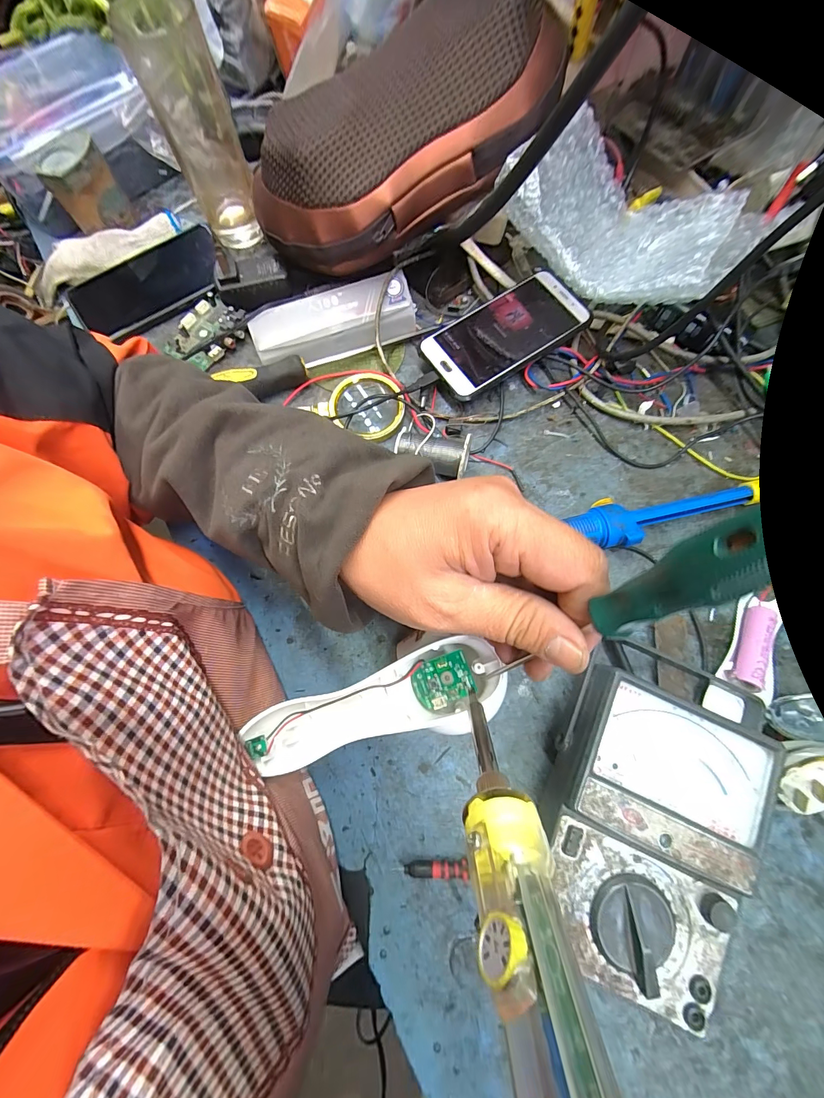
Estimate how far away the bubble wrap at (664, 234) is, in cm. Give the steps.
Endpoints: (546, 154), (717, 283)
Actual span ≈ 16.8 cm
Span in the image = sqrt((717 - 546)^2 + (283 - 154)^2) = 214 px
Focal length ≈ 380 px
Distance from the camera = focal length * actual span / span in the image = 380 * 16.8 / 214 = 29.8 cm
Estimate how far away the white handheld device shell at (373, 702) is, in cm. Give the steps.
Endpoints: (257, 771), (501, 660)
Actual span ≈ 16.7 cm
Span in the image = sqrt((501 - 257)^2 + (771 - 660)^2) = 268 px
Distance from the camera = focal length * actual span / span in the image = 380 * 16.7 / 268 = 23.7 cm
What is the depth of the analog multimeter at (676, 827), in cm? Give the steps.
Endpoints: (691, 702), (600, 987)
Actual span ≈ 19.2 cm
Span in the image = sqrt((691 - 600)^2 + (987 - 702)^2) = 299 px
Distance from the camera = focal length * actual span / span in the image = 380 * 19.2 / 299 = 24.4 cm
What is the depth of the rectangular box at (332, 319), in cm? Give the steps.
Endpoints: (255, 350), (413, 300)
Actual span ≈ 15.8 cm
Span in the image = sqrt((413 - 255)^2 + (350 - 300)^2) = 166 px
Distance from the camera = focal length * actual span / span in the image = 380 * 15.8 / 166 = 36.2 cm
